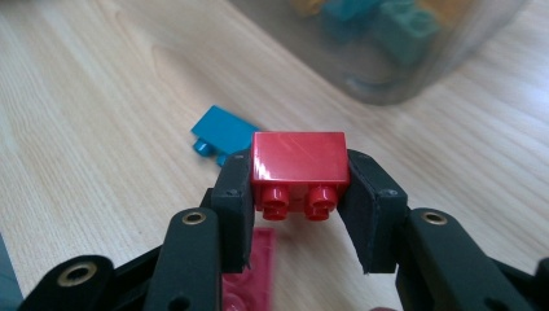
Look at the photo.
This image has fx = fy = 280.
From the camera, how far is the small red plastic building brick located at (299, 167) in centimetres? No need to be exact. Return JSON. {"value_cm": 8}
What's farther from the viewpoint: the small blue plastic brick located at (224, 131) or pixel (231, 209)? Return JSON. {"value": "small blue plastic brick located at (224, 131)"}
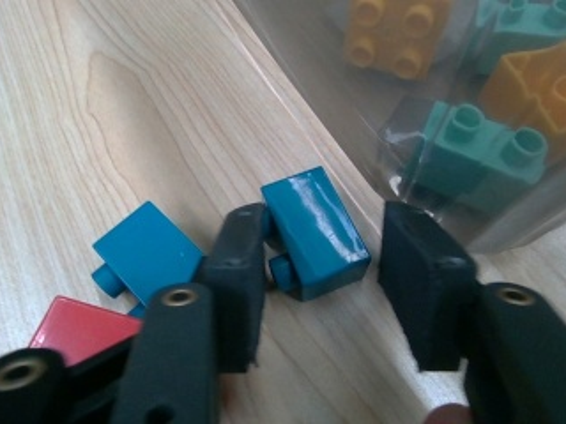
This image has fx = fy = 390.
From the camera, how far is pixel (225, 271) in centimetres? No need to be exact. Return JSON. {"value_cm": 7}
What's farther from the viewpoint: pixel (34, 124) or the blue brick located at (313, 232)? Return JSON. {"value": "pixel (34, 124)"}
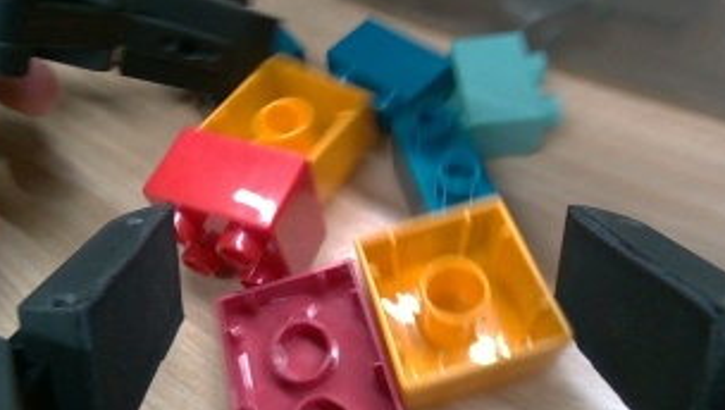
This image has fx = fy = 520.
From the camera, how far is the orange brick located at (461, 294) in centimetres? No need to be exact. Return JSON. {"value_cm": 11}
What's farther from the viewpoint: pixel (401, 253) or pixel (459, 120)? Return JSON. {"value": "pixel (459, 120)"}
